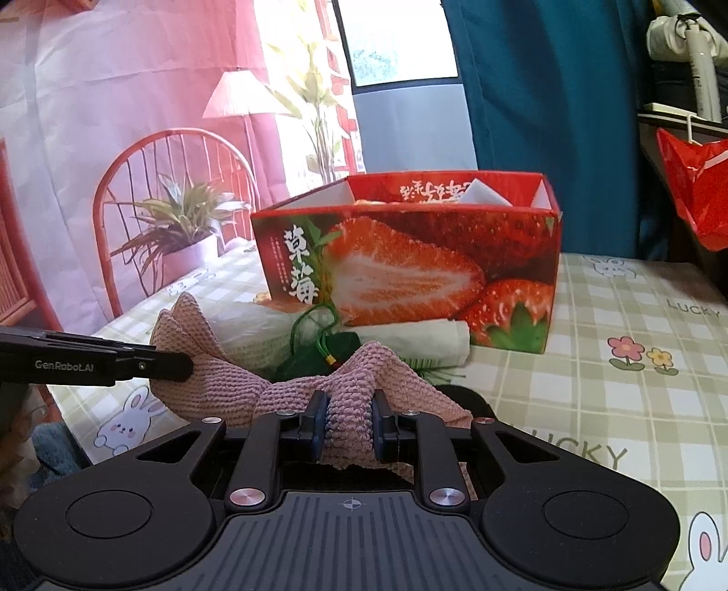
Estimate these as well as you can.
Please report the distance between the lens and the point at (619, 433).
Approximately 6.8 inches.
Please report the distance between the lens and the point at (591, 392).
Approximately 8.4 inches.
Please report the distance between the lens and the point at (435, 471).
Approximately 2.6 inches.
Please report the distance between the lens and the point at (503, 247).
Approximately 9.3 inches.
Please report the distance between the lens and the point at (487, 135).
Approximately 18.0 inches.
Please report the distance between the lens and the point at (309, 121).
Approximately 33.7 inches.
